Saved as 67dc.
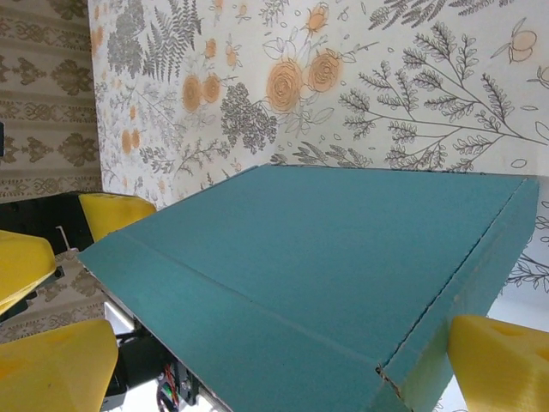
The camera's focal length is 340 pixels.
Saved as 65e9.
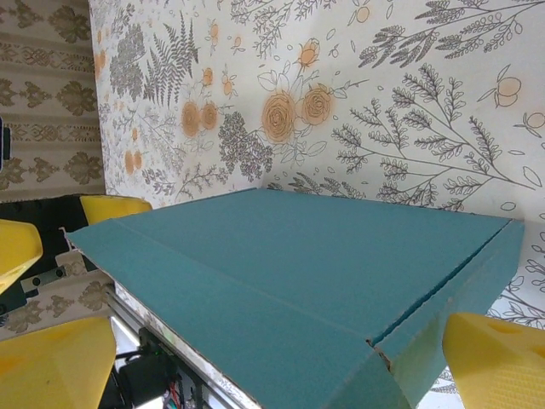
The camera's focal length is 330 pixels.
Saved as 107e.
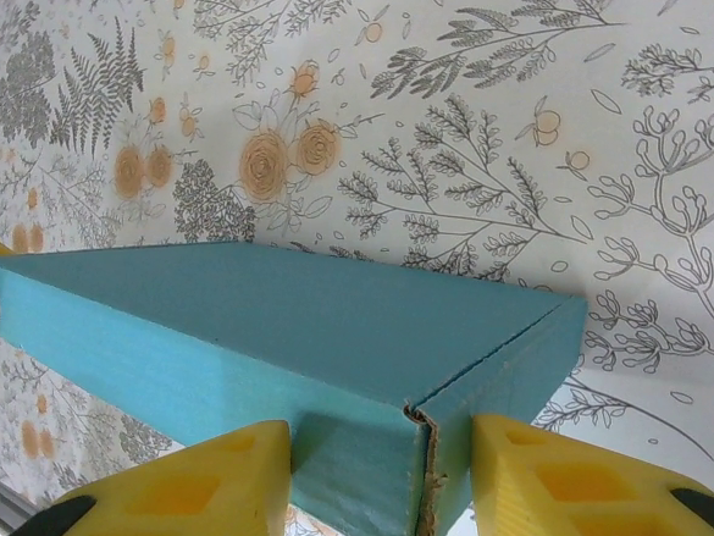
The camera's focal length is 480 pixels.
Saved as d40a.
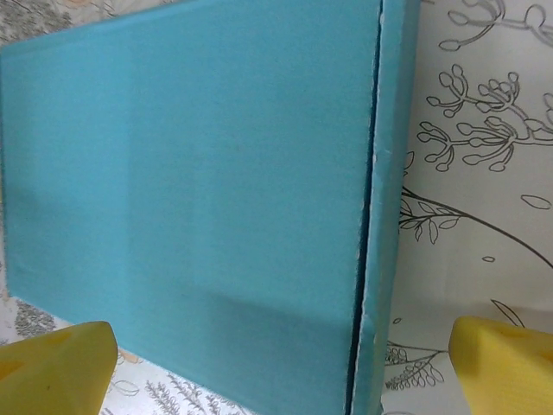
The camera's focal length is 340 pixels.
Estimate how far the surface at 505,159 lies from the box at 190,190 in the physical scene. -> About 94 mm.
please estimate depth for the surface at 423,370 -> About 108 mm.
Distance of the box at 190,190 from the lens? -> About 110 mm.
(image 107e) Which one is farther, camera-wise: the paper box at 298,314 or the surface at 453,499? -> The paper box at 298,314.
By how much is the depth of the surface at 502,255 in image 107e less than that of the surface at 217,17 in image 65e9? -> 121 mm.
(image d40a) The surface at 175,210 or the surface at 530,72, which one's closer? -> The surface at 530,72.
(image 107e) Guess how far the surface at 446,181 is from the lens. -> About 212 mm.
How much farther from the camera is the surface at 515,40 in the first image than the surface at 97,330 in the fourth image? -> 73 mm.
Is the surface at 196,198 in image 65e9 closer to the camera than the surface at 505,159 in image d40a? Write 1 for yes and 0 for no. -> 0
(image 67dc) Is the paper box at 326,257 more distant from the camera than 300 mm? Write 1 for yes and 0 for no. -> 0
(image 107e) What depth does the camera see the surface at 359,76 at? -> About 236 mm.
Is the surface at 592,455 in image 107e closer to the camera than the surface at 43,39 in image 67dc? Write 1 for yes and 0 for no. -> 1
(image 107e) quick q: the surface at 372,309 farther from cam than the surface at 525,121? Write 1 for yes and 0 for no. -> 0
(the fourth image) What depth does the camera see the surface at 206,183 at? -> About 106 mm.
